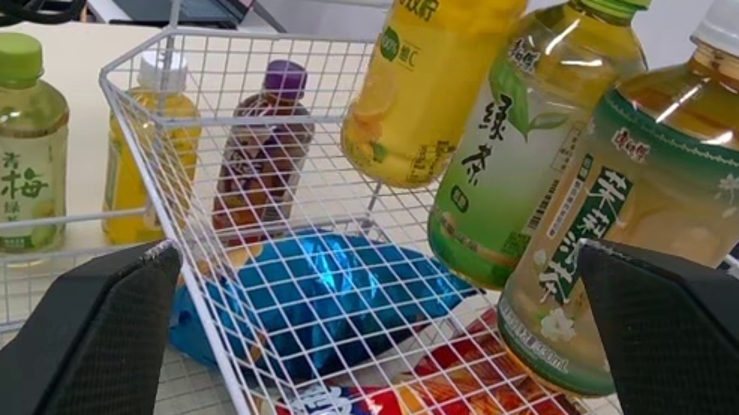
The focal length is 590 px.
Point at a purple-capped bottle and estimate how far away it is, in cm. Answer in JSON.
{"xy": [266, 155], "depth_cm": 40.9}
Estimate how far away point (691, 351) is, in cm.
7.2
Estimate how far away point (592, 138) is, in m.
0.195
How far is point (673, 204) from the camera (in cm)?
17.2
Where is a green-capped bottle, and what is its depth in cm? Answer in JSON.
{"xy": [568, 50], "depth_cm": 21.3}
